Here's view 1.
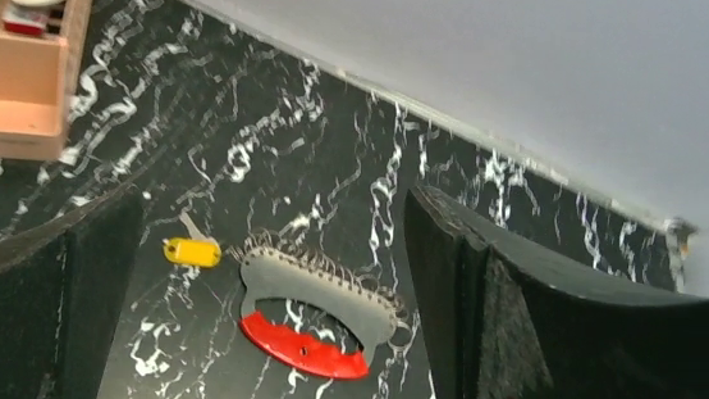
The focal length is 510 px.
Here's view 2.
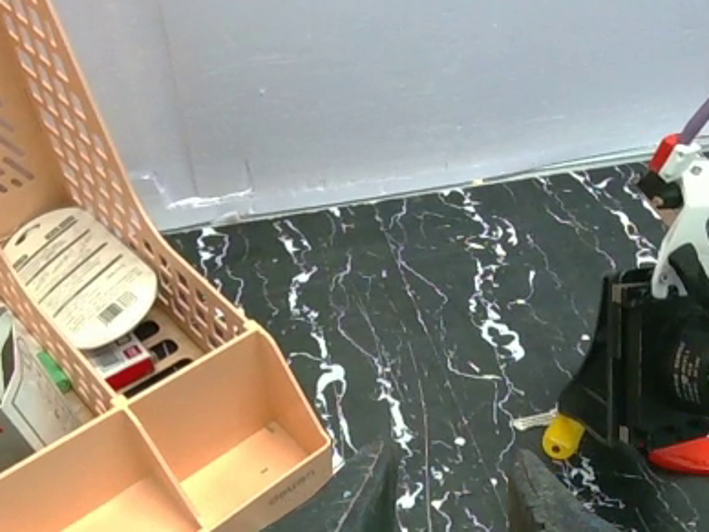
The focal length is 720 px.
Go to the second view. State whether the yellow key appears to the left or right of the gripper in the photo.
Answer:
right
